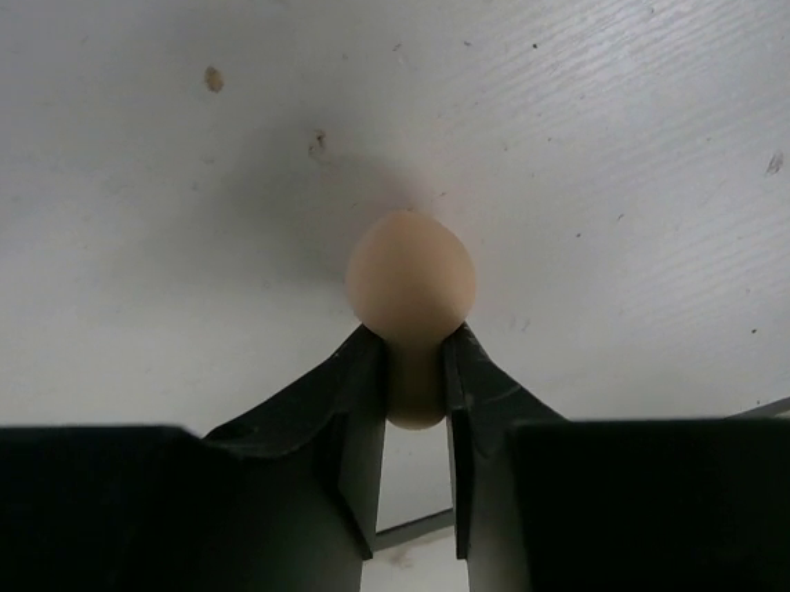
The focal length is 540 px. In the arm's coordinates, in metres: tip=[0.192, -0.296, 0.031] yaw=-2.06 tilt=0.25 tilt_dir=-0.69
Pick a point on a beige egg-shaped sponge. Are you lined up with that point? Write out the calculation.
Beige egg-shaped sponge: at (410, 282)
Spot straight below the gripper: (413, 327)
Error right in the picture ≈ 0.000 m
Error up in the picture ≈ 0.026 m
Picture right, in the arm's axes = (cos(yaw), sin(yaw)) = (cos(-2.06), sin(-2.06)) = (-0.470, -0.883)
Picture up, in the arm's axes = (-sin(yaw), cos(yaw)) = (0.883, -0.470)
Move = error right × picture right + error up × picture up = 0.000 × (-0.470, -0.883) + 0.026 × (0.883, -0.470) = (0.023, -0.012) m
New position = tip + move = (0.192, -0.296) + (0.023, -0.012) = (0.215, -0.308) m
Length of the move = √(0.023² + (-0.012)²) = 0.026 m
Lined up (within 0.02 m)? 0.026 ≥ 0.02, so no
